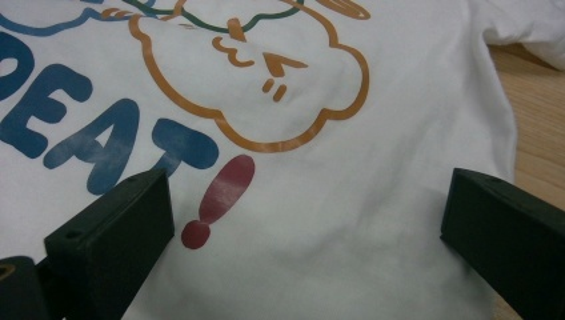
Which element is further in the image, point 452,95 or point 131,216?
point 452,95

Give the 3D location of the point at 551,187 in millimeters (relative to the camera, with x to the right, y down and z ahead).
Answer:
(97, 10, 103)

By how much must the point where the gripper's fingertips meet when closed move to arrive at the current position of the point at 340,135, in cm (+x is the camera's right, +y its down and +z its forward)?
(1.4, -1.6, 0.0)

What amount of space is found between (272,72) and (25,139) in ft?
0.322

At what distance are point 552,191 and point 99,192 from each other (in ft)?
0.527

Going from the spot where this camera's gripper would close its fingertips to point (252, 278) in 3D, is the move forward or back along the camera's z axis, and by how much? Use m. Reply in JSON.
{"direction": "back", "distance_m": 0.023}

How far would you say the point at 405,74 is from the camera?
4.85 inches

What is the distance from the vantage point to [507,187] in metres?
0.071

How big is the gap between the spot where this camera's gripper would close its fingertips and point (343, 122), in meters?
0.026

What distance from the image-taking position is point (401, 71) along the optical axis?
0.406 ft

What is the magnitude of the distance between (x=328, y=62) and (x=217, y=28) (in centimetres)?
5.6

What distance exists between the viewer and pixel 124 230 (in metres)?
0.062

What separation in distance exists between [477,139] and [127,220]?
4.77 inches

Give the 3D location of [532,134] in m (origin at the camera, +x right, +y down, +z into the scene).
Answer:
(0.098, -0.010, 0.113)

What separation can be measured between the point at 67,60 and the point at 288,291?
128mm

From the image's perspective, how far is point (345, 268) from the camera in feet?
0.303

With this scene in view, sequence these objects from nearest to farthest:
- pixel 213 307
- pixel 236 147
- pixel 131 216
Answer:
pixel 131 216
pixel 213 307
pixel 236 147

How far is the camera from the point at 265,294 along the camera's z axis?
88 millimetres

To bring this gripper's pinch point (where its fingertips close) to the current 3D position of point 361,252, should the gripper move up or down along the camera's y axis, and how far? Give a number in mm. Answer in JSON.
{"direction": "down", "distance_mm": 24}

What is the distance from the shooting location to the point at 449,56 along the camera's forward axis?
128 millimetres

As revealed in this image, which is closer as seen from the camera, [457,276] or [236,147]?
[457,276]

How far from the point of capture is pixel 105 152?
0.107 meters

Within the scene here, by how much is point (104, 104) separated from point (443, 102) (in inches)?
5.39

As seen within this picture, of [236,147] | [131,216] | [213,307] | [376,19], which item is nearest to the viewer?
[131,216]

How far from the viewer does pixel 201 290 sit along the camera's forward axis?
8.8 cm

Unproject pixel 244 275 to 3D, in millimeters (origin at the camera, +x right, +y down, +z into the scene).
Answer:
(-12, 36, 89)
